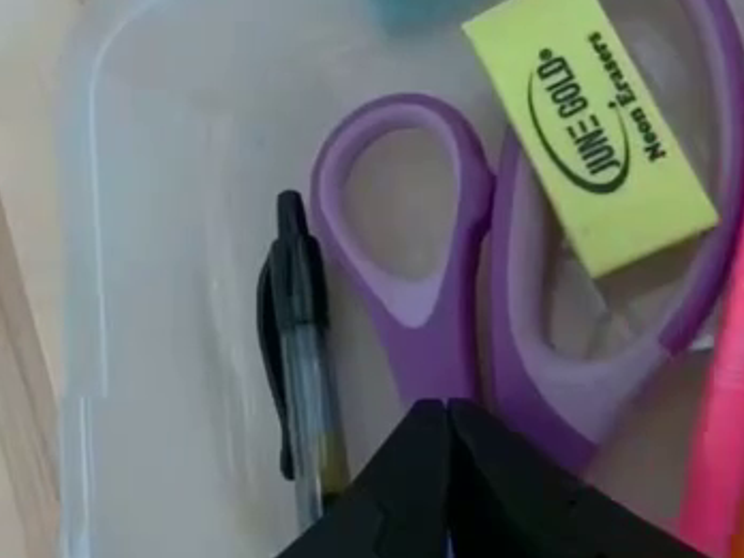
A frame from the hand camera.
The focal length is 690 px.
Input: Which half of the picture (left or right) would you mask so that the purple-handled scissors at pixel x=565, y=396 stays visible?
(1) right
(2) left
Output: 2
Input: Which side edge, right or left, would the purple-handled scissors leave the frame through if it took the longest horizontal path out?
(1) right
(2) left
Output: 2
